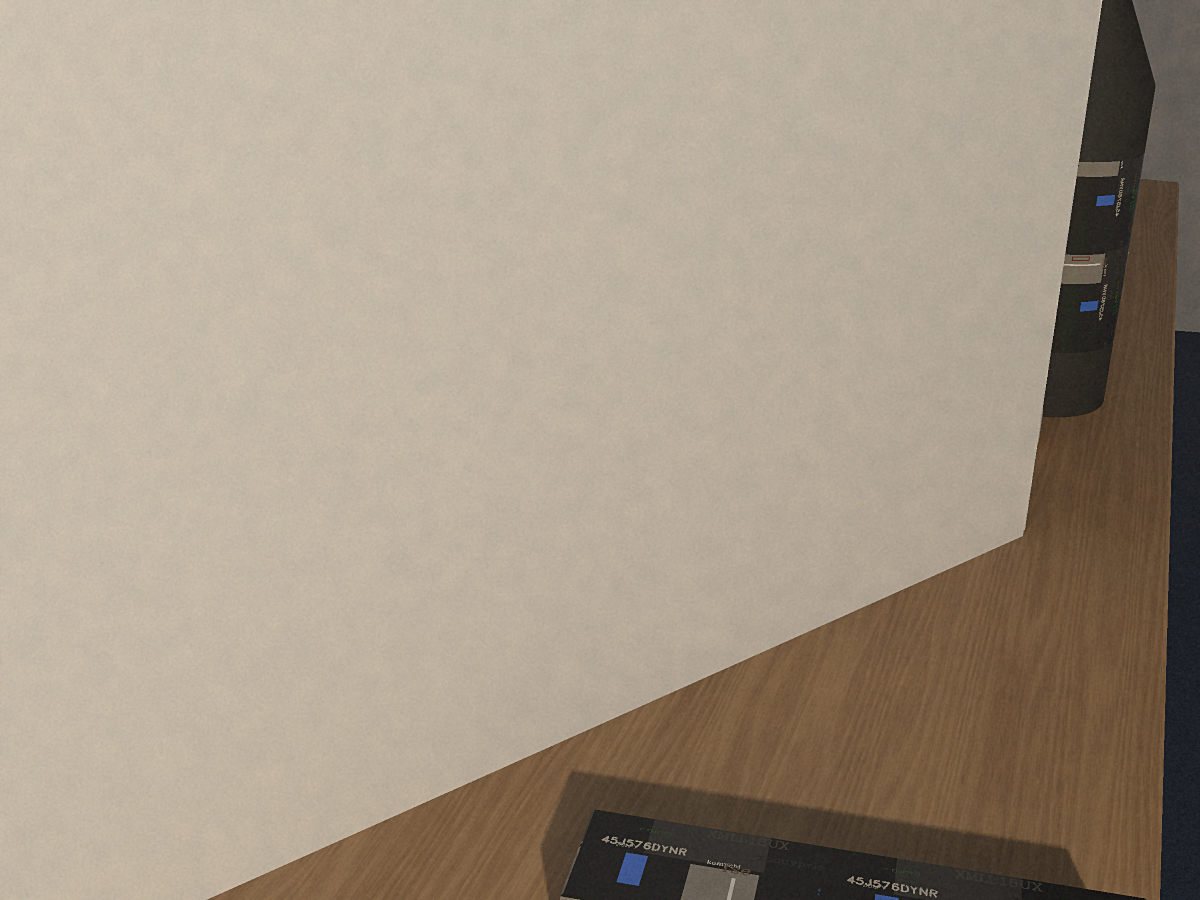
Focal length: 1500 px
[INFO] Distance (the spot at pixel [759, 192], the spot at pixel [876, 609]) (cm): 22
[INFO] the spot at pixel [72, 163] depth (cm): 39
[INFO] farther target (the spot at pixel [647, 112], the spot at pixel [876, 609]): spot at pixel [876, 609]
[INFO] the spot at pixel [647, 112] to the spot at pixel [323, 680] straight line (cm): 22
